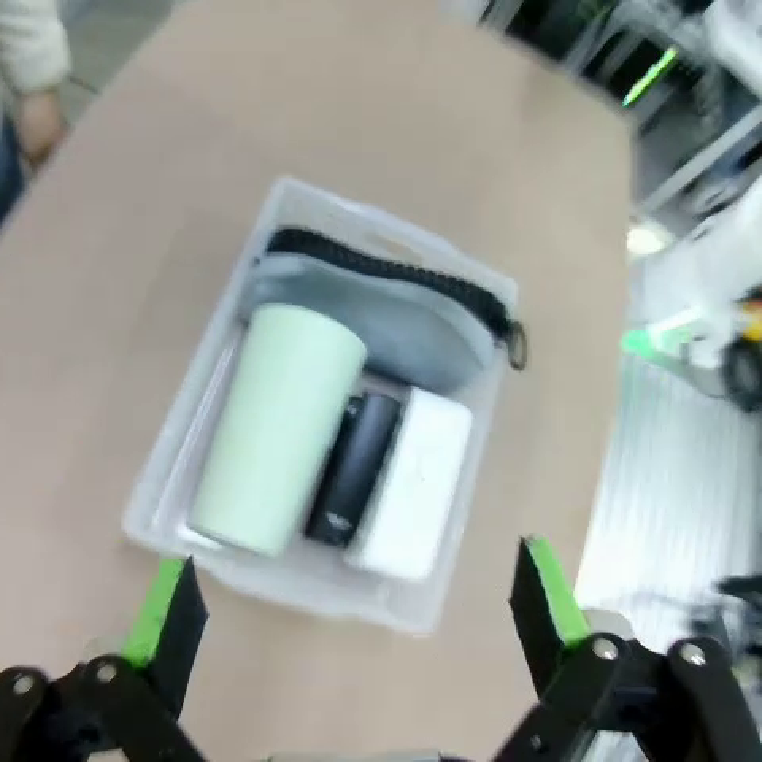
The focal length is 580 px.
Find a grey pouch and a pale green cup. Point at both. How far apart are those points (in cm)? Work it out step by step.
Grey pouch: pixel (426, 342), depth ≈ 42.4 cm
Pale green cup: pixel (302, 361), depth ≈ 38.1 cm
Offset across the image ≈ 9.3 cm
Depth offset = 42.4 - 38.1 = 4.3 cm
Straight-line distance = √(offset across the image² + depth offset²) = √(9.3² + 4.3²) = 10.2 cm
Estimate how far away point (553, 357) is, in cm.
53.3
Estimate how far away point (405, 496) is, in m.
0.384
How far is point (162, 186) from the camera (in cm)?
48.4
